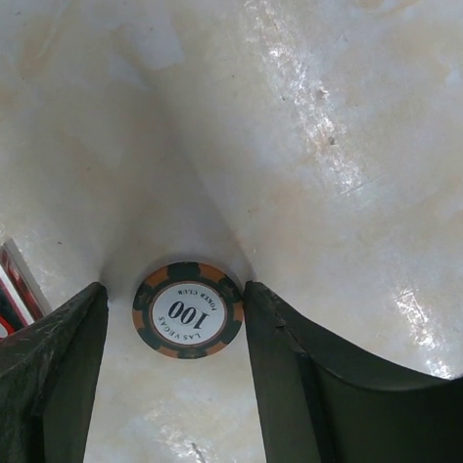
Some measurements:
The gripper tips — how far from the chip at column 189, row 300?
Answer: Approximately 6 millimeters.
